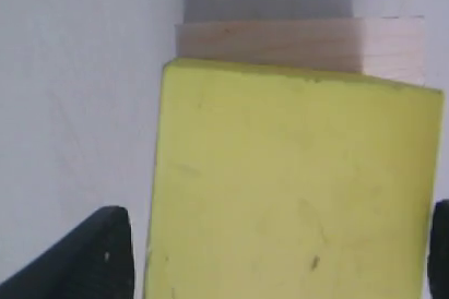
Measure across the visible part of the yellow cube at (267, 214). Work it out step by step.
Real size ≈ 5.8 cm
Opposite edges: (153, 204), (426, 228)
Apparent size = √((426 − 153)² + (228 − 204)²) = 274 px
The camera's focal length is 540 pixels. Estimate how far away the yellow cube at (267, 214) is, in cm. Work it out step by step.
Depth = focal length × real size / apparent size = 540 × 5.8 / 274 = 11.4 cm
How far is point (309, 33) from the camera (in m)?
0.170
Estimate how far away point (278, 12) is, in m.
0.247
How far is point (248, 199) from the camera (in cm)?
11.1
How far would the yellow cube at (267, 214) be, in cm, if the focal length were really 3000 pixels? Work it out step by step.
Depth = focal length × real size / apparent size = 3000 × 5.8 / 274 = 63.5 cm
